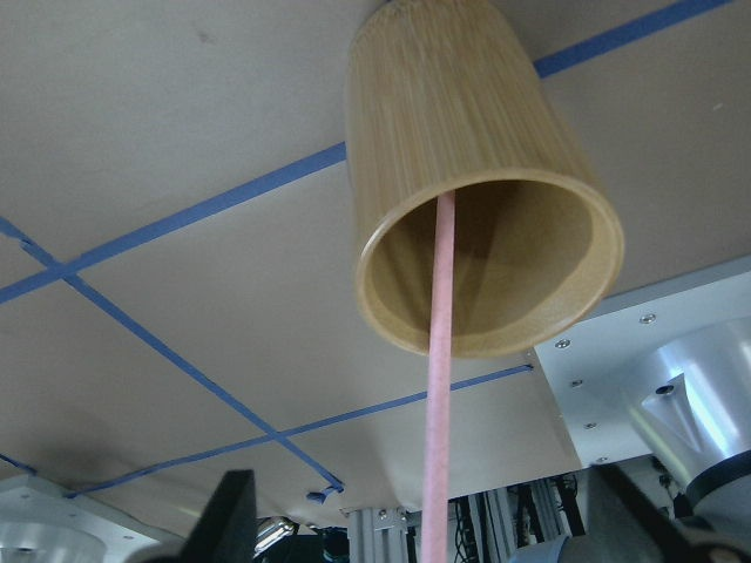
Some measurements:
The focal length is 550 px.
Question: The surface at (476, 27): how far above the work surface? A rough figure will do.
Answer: roughly 4 centimetres

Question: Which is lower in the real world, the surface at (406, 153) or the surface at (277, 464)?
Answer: the surface at (277, 464)

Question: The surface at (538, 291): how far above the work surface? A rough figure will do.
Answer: roughly 12 centimetres

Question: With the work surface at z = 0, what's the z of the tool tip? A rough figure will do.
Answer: roughly 18 centimetres

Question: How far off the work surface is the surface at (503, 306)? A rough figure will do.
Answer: roughly 11 centimetres

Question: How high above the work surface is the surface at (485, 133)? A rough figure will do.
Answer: roughly 11 centimetres

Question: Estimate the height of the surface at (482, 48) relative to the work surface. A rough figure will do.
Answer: roughly 6 centimetres

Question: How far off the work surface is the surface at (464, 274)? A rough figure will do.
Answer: roughly 9 centimetres

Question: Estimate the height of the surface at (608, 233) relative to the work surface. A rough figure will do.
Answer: roughly 13 centimetres

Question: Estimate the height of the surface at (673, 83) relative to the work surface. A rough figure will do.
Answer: roughly 0 centimetres

